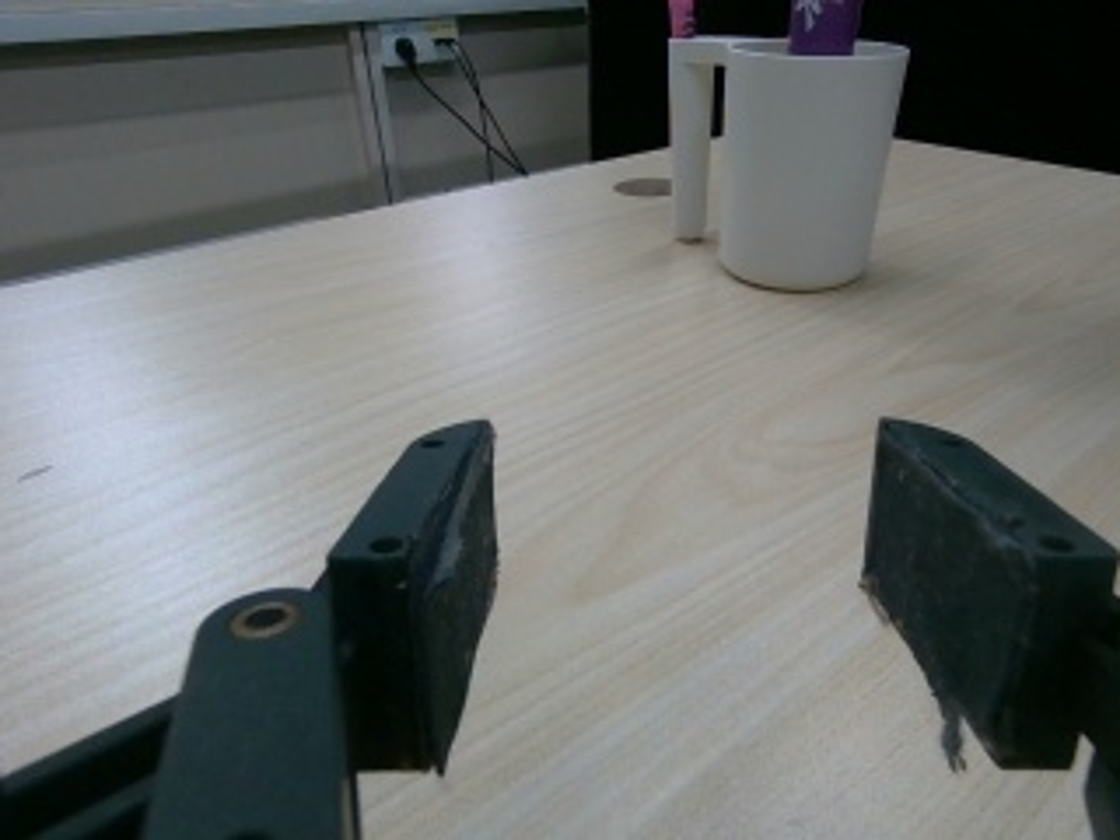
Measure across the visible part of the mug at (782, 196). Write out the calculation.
Physical size ≈ 9.5 cm
Edges: (778, 289), (789, 54)
Apparent size = √((789 - 778)² + (289 - 54)²) = 235 px
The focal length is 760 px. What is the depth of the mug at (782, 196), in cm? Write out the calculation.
Depth = focal length × physical size / apparent size = 760 × 9.5 / 235 = 30.7 cm
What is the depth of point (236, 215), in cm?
144.0
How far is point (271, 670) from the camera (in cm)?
6.1
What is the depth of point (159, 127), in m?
1.301
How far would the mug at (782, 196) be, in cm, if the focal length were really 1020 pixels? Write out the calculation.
Depth = focal length × physical size / apparent size = 1020 × 9.5 / 235 = 41.2 cm
